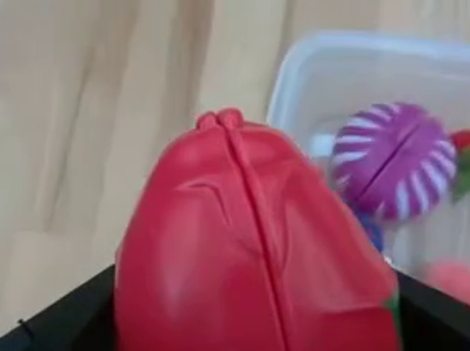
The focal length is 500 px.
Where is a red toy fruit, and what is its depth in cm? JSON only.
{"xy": [252, 296], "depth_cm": 7.2}
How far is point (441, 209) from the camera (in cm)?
24.8
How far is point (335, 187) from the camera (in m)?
0.25
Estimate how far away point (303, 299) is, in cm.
7.2
